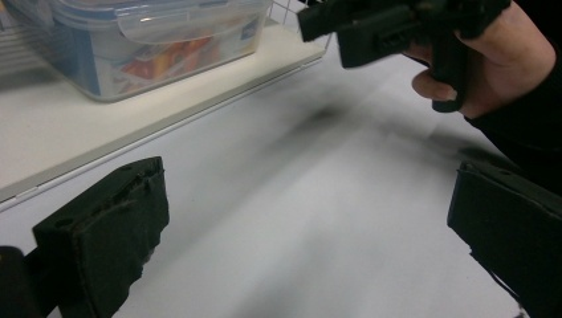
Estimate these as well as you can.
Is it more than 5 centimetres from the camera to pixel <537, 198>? yes
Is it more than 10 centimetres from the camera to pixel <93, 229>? no
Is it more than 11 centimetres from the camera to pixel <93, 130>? yes
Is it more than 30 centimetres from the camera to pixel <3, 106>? no
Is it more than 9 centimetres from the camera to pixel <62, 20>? yes
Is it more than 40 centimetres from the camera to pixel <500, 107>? no
